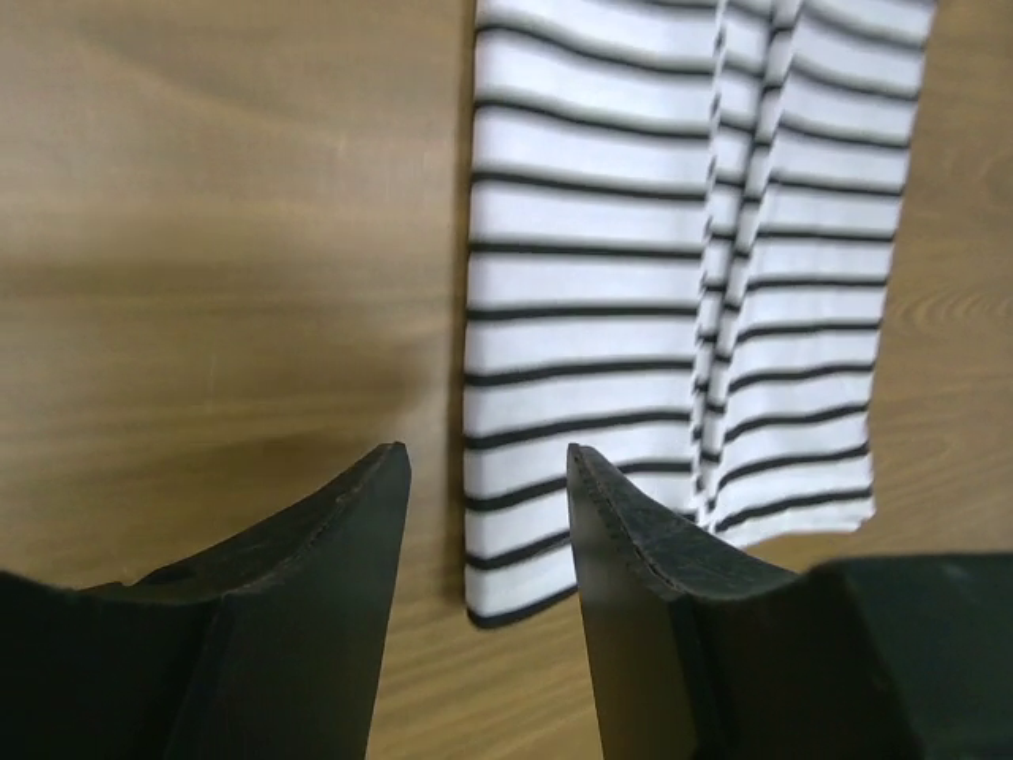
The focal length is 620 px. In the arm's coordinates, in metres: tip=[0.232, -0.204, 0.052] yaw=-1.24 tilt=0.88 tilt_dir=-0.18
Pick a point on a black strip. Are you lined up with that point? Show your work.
Black strip: at (635, 364)
Where the gripper would land if lowered straight down: (426, 429)
Offset right in the image: about 0.072 m
Offset up in the image: about 0.015 m
Image right, in the arm's axes = (cos(yaw), sin(yaw)) = (cos(-1.24), sin(-1.24)) = (0.325, -0.946)
Image up, in the arm's axes = (-sin(yaw), cos(yaw)) = (0.946, 0.325)
Move = offset right * image right + offset up * image up = 0.072 * (0.325, -0.946) + 0.015 * (0.946, 0.325) = (0.038, -0.063) m
Goal = tip + move = (0.232, -0.204) + (0.038, -0.063) = (0.270, -0.267) m
Length of the move = sqrt(0.038^2 + (-0.063)^2) = 0.074 m
Lined up (within 0.02 m)? 0.074 >= 0.02, so no
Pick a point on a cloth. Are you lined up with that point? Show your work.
Cloth: at (690, 165)
Where the gripper would land if lowered straight down: (426, 429)
Offset right in the image: about 0.088 m
Offset up in the image: about 0.080 m
Image right, in the arm's axes = (cos(yaw), sin(yaw)) = (cos(-1.24), sin(-1.24)) = (0.325, -0.946)
Image up, in the arm's axes = (-sin(yaw), cos(yaw)) = (0.946, 0.325)
Move = offset right * image right + offset up * image up = 0.088 * (0.325, -0.946) + 0.080 * (0.946, 0.325) = (0.104, -0.057) m
Goal = tip + move = (0.232, -0.204) + (0.104, -0.057) = (0.336, -0.261) m
Length of the move = sqrt(0.104^2 + (-0.057)^2) = 0.119 m
Lined up (within 0.02 m)? 0.119 >= 0.02, so no
